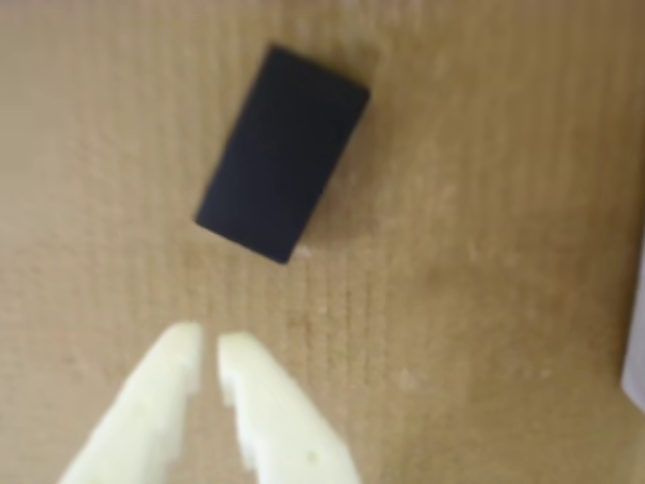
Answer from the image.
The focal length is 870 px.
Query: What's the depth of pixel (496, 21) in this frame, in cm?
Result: 15.0 cm
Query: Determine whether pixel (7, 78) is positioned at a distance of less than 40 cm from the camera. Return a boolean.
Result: True
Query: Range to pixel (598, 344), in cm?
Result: 17.7 cm
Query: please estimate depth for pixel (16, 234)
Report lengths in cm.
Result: 17.3 cm
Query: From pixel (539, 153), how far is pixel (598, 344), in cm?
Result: 4.4 cm
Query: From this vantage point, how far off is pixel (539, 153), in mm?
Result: 160 mm
